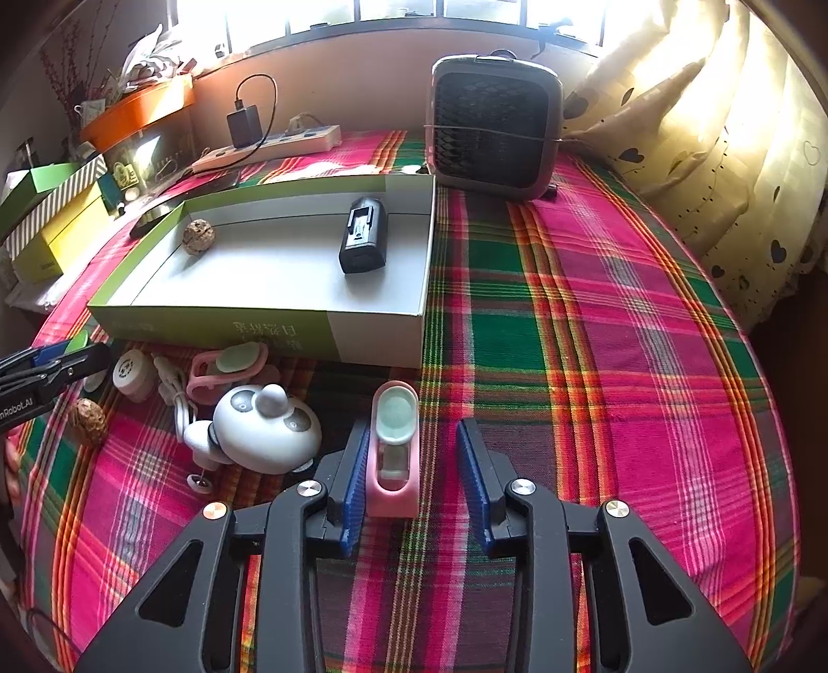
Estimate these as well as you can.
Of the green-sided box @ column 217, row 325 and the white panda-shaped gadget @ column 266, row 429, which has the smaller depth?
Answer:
Closer: the white panda-shaped gadget
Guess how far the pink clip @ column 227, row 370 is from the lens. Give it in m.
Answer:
It's 0.122m away.
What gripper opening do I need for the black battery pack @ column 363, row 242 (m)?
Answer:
Somewhere near 0.026m.
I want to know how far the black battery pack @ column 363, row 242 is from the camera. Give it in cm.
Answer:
The camera is 17.9cm from the black battery pack @ column 363, row 242.
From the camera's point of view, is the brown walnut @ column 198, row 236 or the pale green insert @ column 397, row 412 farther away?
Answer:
The brown walnut, it's more distant.
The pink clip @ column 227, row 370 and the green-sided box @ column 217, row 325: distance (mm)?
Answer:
It's about 27mm.
